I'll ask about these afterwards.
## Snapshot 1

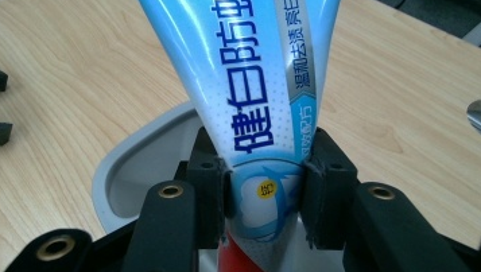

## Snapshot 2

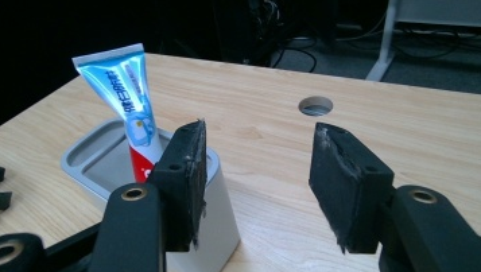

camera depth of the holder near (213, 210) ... 229 mm
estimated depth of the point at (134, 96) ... 240 mm
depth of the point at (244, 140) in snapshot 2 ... 405 mm
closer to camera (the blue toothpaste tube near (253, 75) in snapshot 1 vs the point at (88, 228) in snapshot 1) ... the blue toothpaste tube near (253, 75) in snapshot 1
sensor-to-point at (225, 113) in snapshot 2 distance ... 458 mm
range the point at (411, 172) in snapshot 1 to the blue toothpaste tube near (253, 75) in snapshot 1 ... 217 mm
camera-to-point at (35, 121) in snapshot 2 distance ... 542 mm
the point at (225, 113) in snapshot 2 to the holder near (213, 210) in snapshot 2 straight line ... 248 mm
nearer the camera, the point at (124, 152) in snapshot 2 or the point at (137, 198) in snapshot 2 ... the point at (137, 198) in snapshot 2
